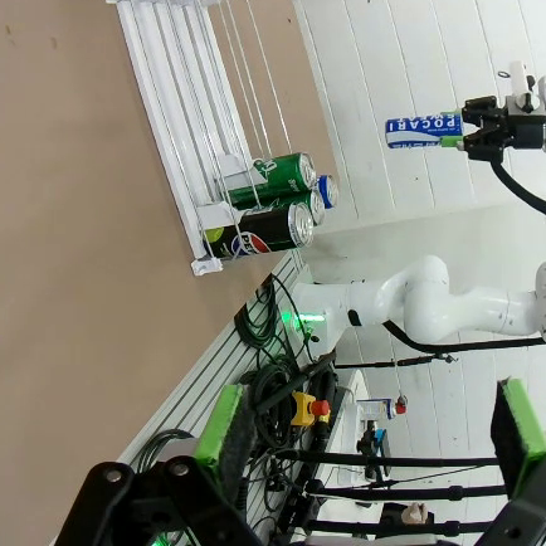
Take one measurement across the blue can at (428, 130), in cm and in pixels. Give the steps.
Real span ≈ 13.0 cm
Opposite edges: (385, 132), (462, 129)
Span in the image = √((462 - 385)² + (132 - 129)²) = 77 px
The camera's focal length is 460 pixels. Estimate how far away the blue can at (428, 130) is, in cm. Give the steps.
Distance from the camera = focal length × real span / span in the image = 460 × 13.0 / 77 = 77.7 cm
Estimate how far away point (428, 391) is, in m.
2.401
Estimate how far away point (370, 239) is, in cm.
217.1
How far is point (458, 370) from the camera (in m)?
2.296
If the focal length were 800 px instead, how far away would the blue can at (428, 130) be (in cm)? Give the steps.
Distance from the camera = focal length × real span / span in the image = 800 × 13.0 / 77 = 135.1 cm
